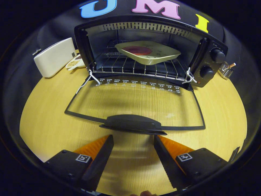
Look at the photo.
Prompt: I'd like the distance from the camera to pixel (63, 135).
Response: Its depth is about 0.147 metres.

Prompt: So is pixel (185, 72) further from the camera than 0.087 metres, would you say? Write 1 for yes and 0 for no.
Response: 1

Prompt: In this photo, does pixel (69, 86) lie less than 0.4 metres from the point the shot was taken from? Write 1 for yes and 0 for no.
Response: 1

Prompt: How much farther from the camera is pixel (58, 90) than pixel (127, 166)?
Response: Depth difference is 0.127 metres.

Prompt: What's the distance between pixel (58, 90) and pixel (90, 41)?
Response: Somewhere around 0.223 metres.

